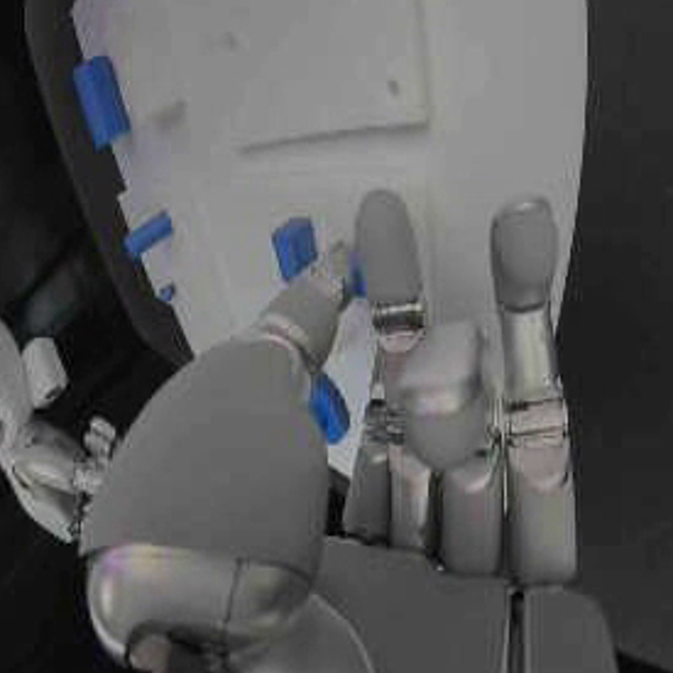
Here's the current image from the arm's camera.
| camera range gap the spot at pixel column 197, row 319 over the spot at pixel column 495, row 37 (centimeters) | 27 |
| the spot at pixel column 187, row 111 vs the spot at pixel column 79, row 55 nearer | spot at pixel column 187, row 111 |
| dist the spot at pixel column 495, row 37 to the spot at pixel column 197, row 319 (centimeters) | 34 |
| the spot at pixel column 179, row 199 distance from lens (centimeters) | 23 |
